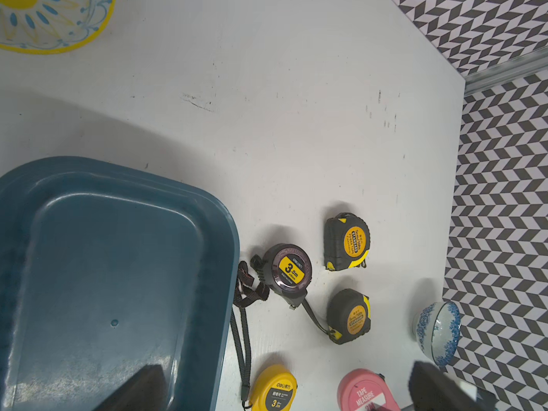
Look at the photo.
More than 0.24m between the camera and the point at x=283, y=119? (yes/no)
yes
